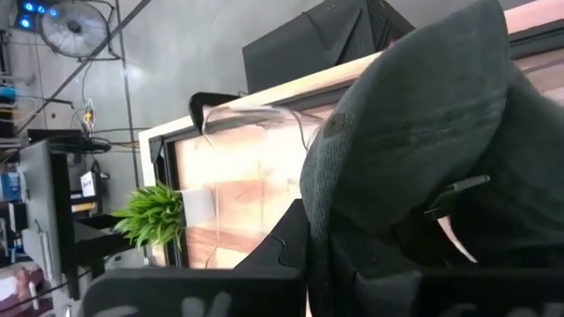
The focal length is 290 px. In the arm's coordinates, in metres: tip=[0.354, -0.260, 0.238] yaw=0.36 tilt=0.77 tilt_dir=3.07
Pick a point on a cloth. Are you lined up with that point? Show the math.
Cloth: pixel (429, 126)
Where the gripper would land if lowered vertically: (452, 166)
Gap right in the image ~ 0.032 m, after correcting for the viewing angle (in raw pixels, the point is left of the landing spot)
Gap up in the image ~ 0.032 m
Image right, in the arm's axes = (cos(yaw), sin(yaw)) = (cos(0.36), sin(0.36)) = (0.936, 0.352)
Image up, in the arm's axes = (-sin(yaw), cos(yaw)) = (-0.352, 0.936)
Move = gap right * image right + gap up * image up = 0.032 * (0.936, 0.352) + 0.032 * (-0.352, 0.936) = (0.019, 0.041) m
Goal = tip + move = (0.354, -0.260) + (0.019, 0.041) = (0.373, -0.219) m
Length of the move = sqrt(0.019**2 + 0.041**2) = 0.045 m
Lined up (within 0.02 m)? 0.045 >= 0.02, so no
